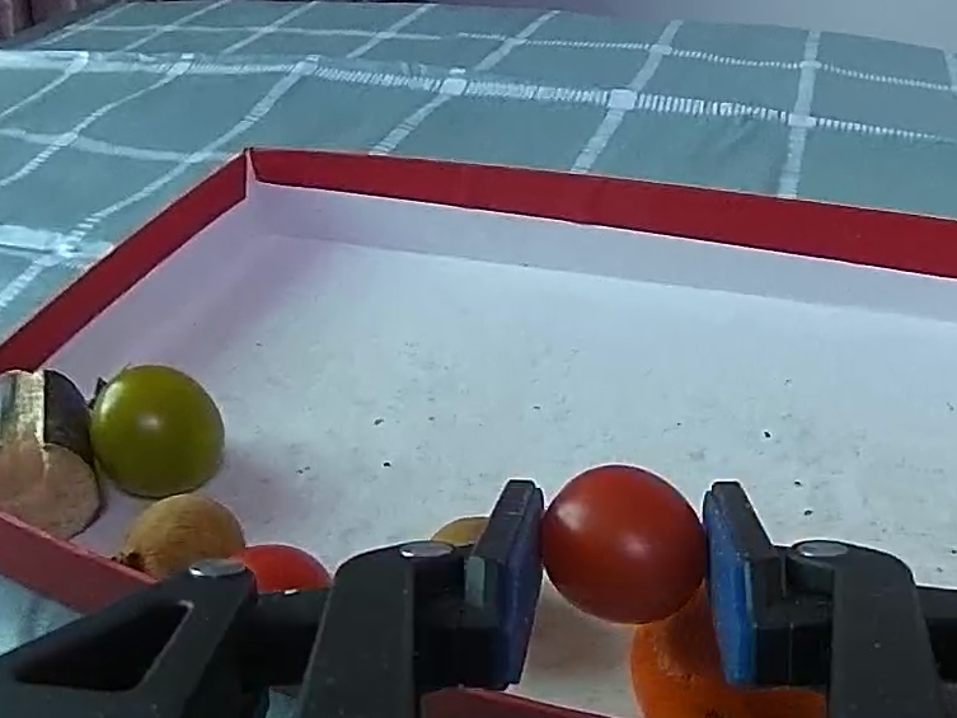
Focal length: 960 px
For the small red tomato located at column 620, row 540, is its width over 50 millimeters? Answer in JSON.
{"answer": false}
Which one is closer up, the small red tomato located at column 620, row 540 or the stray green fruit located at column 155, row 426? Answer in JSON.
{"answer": "small red tomato"}
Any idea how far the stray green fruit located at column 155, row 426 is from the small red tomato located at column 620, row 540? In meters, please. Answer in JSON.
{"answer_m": 0.140}
